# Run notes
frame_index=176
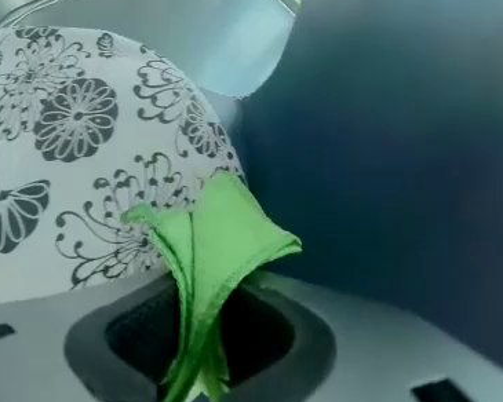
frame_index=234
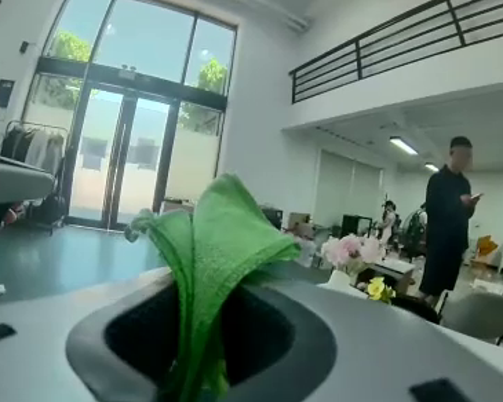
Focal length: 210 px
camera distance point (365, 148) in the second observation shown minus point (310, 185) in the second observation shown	91.4cm
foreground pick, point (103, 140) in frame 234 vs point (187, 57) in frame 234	Point (103, 140) in frame 234
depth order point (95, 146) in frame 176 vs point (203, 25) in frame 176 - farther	Point (203, 25) in frame 176
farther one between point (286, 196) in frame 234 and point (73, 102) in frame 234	Point (286, 196) in frame 234
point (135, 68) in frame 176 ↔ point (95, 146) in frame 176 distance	9.1cm
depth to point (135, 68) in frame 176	15.2cm
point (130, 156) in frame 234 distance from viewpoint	286.6cm
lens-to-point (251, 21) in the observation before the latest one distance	131.3cm
